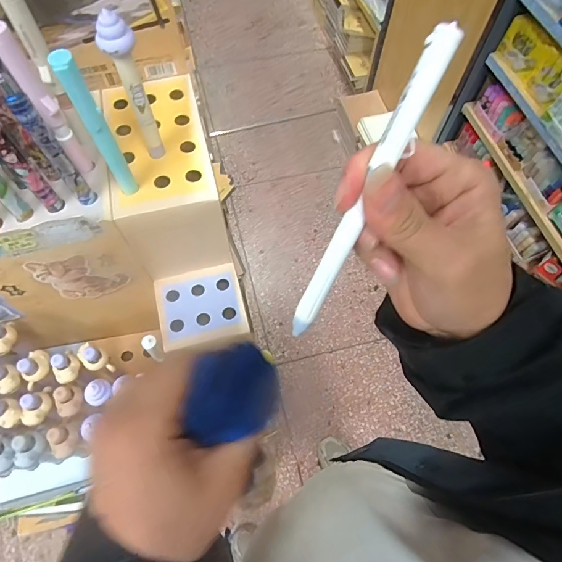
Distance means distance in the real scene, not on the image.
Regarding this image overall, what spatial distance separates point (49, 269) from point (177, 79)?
0.175 m

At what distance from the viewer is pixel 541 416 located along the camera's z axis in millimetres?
246

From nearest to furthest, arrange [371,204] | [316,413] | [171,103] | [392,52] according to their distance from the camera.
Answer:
[371,204]
[171,103]
[316,413]
[392,52]

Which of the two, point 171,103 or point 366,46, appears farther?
point 366,46

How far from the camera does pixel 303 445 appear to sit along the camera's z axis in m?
1.390

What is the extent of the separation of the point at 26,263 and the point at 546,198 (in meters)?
1.197

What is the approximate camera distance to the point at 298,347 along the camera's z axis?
151.9 cm

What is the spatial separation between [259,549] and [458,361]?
27.7cm

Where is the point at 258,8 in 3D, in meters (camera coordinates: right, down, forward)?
(-0.134, -1.639, 2.387)

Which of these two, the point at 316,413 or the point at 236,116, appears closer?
the point at 316,413

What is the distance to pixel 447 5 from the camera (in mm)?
1237

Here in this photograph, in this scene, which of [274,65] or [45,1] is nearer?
[45,1]

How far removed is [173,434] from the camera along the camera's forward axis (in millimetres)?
193

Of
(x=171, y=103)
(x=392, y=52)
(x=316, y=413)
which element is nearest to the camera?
(x=171, y=103)

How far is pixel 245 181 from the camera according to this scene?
180.3cm

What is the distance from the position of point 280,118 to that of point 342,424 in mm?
1316

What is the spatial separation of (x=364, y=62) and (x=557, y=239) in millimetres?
1247

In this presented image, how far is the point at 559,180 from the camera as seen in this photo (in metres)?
1.013

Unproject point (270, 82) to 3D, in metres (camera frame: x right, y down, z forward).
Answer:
(-0.051, -0.970, 1.939)

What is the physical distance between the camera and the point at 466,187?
0.184 metres

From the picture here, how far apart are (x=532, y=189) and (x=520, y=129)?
0.190 m

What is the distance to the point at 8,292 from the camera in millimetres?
299

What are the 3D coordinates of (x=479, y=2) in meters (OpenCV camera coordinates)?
(0.559, -0.785, 1.120)
